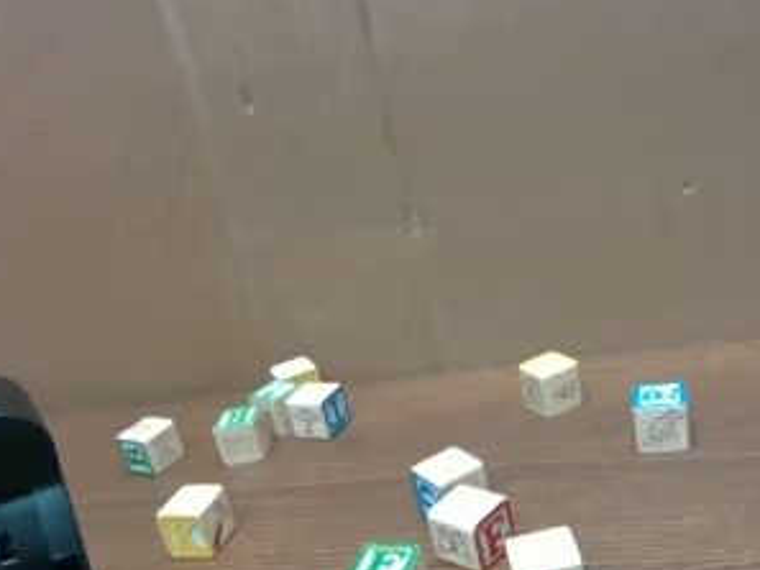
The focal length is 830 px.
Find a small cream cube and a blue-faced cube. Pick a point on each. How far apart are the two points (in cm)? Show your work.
Small cream cube: pixel (554, 394), depth ~ 54.5 cm
Blue-faced cube: pixel (656, 397), depth ~ 47.9 cm
Offset across the image ~ 4.9 cm
Depth offset = 54.5 - 47.9 = 6.6 cm
Straight-line distance = sqrt(offset across the image**2 + depth offset**2) = sqrt(4.9**2 + 6.6**2) = 8.2 cm
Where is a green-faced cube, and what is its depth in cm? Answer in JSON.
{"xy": [149, 440], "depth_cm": 58.2}
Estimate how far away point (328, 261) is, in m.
0.640
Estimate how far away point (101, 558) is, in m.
0.507
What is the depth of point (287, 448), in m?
0.589
